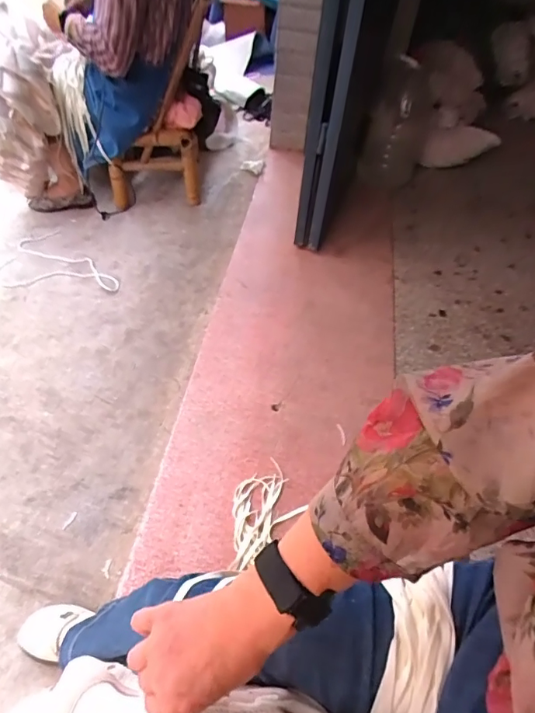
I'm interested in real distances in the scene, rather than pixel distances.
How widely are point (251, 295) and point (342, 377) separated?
1.262 ft

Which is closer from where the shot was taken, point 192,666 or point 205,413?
point 192,666

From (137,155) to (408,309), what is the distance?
1004 mm

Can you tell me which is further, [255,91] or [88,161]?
[255,91]

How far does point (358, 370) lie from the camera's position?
3.930ft

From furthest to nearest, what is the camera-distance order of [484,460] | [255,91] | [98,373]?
1. [255,91]
2. [98,373]
3. [484,460]

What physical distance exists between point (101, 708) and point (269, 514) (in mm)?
586

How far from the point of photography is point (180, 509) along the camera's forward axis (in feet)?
2.968

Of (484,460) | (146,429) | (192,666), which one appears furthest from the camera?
(146,429)

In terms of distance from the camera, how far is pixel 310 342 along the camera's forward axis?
1235 mm

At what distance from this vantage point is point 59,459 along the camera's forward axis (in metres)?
0.990

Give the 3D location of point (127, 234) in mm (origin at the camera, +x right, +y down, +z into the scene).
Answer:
(-470, -408, 1554)

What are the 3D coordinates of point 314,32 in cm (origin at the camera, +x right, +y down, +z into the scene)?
(19.0, -132.4, 195.5)

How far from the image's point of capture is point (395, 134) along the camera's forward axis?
1.743 m

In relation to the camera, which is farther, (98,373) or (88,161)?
(88,161)

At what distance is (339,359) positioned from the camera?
1203mm

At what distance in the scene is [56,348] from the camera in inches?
47.42

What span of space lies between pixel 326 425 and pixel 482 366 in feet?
2.592

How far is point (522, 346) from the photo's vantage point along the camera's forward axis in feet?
4.359

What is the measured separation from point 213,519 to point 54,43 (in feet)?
4.717

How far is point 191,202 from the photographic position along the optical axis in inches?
67.87

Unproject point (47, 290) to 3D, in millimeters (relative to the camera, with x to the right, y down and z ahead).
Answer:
(-665, -199, 1385)

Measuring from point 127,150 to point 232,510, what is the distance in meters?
1.209
